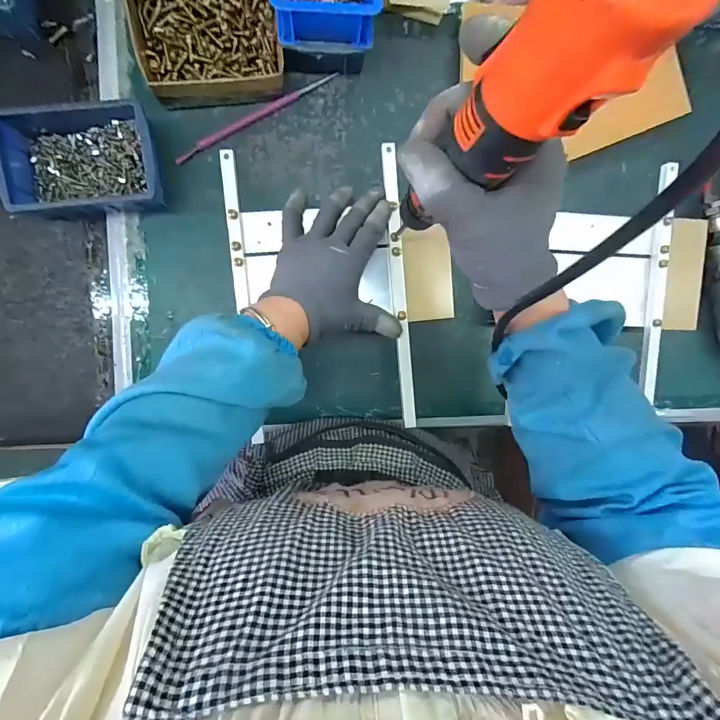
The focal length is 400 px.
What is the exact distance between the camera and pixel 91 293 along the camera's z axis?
45.0cm

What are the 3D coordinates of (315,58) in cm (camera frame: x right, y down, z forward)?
(-4.8, -32.3, 43.2)

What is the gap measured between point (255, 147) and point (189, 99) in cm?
7.6

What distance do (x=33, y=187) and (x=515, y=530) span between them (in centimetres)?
55.3

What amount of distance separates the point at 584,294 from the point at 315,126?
38.7 centimetres

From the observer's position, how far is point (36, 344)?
44.2 cm

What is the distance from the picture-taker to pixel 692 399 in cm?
52.3

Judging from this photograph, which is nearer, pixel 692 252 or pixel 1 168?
pixel 1 168

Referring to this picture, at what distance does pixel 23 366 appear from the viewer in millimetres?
444

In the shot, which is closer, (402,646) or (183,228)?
(402,646)

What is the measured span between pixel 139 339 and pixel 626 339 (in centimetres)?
56.8

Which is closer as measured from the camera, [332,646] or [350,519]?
[332,646]

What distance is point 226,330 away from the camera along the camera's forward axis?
1.005 ft

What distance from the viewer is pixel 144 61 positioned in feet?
1.341

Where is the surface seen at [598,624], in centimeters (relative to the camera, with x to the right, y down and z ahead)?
(10.4, 11.5, 17.5)

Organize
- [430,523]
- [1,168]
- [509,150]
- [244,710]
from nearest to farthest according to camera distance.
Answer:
[244,710] → [509,150] → [430,523] → [1,168]

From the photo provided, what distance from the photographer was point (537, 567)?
0.654 feet

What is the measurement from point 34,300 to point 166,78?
274 millimetres

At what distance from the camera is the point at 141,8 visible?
40.1cm

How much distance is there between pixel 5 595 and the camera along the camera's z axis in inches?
6.78

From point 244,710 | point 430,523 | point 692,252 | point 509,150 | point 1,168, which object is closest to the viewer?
point 244,710

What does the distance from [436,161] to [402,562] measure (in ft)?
0.643

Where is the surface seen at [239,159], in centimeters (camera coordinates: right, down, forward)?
(-13.6, -22.5, 45.3)
